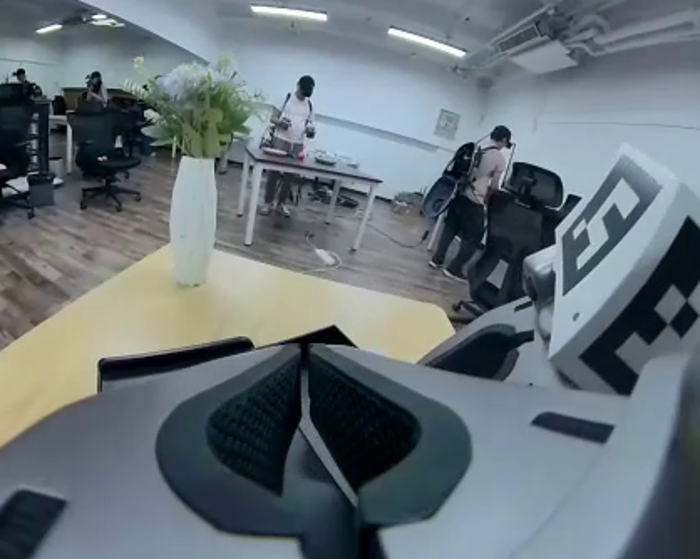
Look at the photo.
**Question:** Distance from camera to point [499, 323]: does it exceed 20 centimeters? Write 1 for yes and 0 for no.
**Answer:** 0

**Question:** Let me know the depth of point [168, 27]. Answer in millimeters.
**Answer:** 1939 millimeters

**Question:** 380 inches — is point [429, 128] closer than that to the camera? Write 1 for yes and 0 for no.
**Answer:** 1

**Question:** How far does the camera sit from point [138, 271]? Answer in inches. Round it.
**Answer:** 13 inches

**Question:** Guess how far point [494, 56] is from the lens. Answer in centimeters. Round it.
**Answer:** 291 centimeters

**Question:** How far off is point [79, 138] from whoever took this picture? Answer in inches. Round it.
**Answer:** 53 inches

